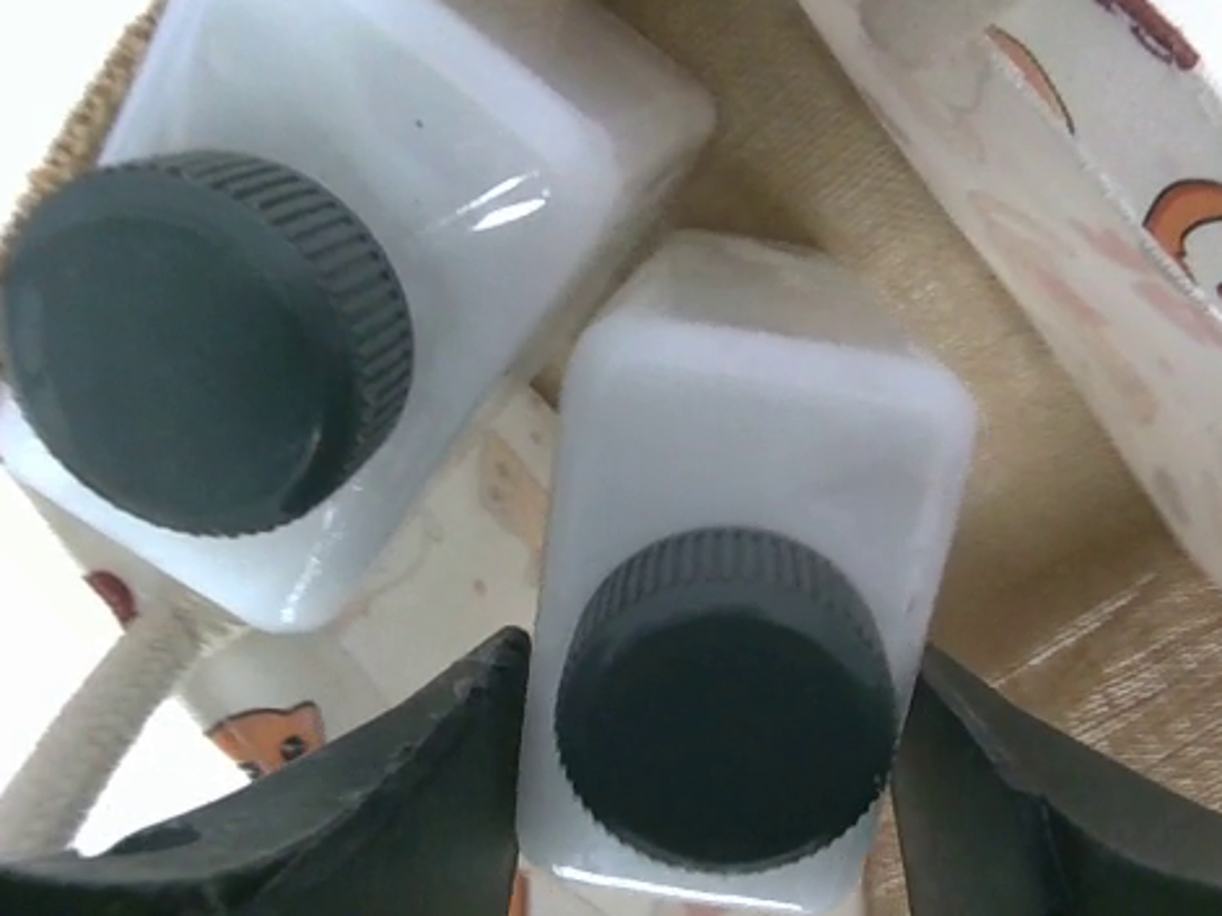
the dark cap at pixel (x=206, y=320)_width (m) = 0.04
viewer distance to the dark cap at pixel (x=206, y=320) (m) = 0.09
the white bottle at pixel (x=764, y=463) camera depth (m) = 0.10
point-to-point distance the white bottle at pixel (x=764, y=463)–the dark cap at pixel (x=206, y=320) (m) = 0.05
